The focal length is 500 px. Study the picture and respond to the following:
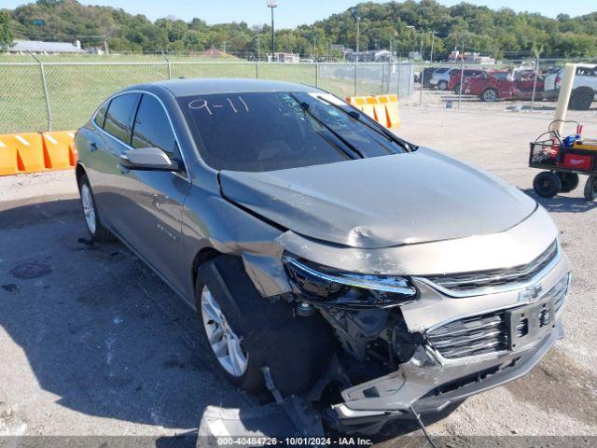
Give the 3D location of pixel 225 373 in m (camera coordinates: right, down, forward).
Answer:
(-0.44, 0.90, 3.01)

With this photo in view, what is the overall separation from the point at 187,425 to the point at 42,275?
9.00 ft

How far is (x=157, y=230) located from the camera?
3641mm

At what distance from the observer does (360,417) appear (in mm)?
2162

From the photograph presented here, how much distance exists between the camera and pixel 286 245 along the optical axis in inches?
91.4

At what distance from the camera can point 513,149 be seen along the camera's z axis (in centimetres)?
1152

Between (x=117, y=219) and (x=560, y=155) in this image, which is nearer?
(x=117, y=219)

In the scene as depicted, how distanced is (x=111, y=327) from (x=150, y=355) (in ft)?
1.85

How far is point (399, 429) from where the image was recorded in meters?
2.71

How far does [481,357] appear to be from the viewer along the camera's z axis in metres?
2.24

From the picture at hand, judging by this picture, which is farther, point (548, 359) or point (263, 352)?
point (548, 359)

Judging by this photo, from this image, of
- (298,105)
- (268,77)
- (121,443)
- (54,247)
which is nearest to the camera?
(121,443)

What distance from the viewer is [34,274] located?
4758 mm

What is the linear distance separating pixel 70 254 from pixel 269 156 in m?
3.03

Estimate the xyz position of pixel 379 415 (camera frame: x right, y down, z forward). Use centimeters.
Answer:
(35, 82, 215)

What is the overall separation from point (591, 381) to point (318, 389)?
1867 millimetres

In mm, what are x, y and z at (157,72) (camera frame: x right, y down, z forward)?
(-8631, -9258, 30594)

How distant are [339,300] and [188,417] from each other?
4.17 feet

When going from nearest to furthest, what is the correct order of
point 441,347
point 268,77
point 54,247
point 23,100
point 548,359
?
point 441,347 < point 548,359 < point 54,247 < point 23,100 < point 268,77

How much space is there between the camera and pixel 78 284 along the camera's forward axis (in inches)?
179

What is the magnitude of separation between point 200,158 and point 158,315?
1455 mm

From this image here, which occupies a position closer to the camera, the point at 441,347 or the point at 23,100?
the point at 441,347

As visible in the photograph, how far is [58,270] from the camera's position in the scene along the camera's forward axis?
4.86 meters
